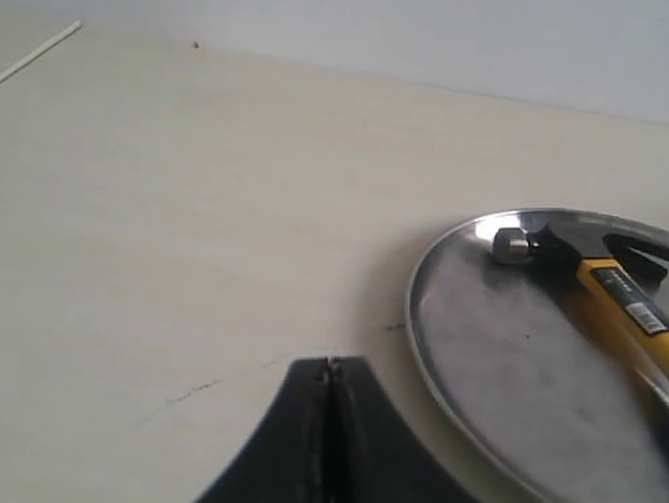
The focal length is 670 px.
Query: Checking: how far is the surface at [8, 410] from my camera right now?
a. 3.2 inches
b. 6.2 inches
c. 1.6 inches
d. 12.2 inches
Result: d
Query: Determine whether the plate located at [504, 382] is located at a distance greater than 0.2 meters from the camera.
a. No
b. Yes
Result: b
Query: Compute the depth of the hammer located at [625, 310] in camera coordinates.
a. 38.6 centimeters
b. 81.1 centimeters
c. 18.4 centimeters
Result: a
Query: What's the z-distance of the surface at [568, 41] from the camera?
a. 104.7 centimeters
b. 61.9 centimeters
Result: b
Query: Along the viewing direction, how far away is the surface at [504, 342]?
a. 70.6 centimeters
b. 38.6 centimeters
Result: b
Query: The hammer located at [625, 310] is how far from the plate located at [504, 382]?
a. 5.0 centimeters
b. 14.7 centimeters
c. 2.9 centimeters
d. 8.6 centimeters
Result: d
